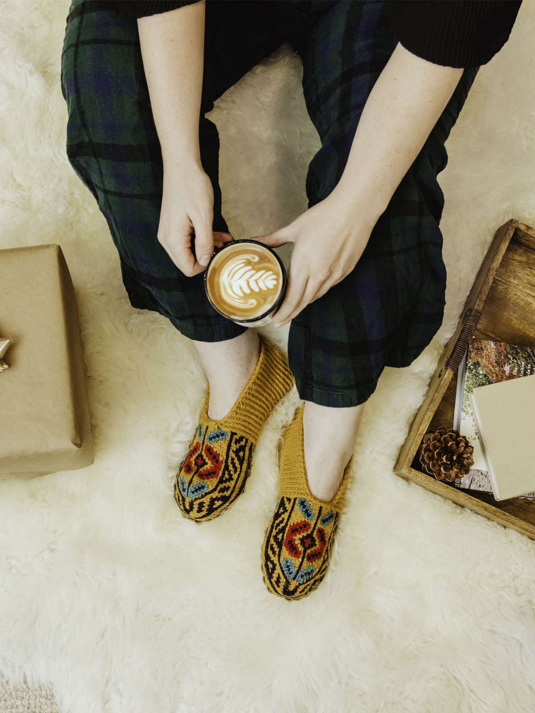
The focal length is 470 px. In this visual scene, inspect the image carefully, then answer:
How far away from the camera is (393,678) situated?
2.59 ft

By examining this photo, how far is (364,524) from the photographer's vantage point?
2.78ft

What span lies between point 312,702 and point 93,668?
14.6 inches

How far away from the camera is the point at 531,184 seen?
0.90 metres

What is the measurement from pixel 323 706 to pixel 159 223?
2.64 feet

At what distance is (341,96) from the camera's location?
24.1 inches

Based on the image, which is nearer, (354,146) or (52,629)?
(354,146)

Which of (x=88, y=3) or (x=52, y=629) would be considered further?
(x=52, y=629)

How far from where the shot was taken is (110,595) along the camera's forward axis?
0.80 metres

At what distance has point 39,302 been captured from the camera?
2.03 feet

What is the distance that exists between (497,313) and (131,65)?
27.1 inches

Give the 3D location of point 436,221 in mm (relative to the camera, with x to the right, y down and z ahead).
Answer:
(232, -185, 645)

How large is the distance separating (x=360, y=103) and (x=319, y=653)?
851mm

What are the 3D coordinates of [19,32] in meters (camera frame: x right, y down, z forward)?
(-0.44, -0.58, 0.84)

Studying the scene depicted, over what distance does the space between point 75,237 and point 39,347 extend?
0.33 meters

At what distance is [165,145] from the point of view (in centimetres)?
55

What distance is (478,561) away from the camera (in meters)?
0.83

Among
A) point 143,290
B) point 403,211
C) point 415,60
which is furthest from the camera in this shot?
point 143,290

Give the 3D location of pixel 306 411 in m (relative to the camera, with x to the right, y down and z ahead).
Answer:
(0.06, 0.09, 0.77)

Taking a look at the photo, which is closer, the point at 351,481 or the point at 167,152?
the point at 167,152

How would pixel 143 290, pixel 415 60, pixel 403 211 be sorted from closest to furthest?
pixel 415 60 < pixel 403 211 < pixel 143 290

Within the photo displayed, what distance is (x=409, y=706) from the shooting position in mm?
778

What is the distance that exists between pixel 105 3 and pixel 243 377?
543 mm
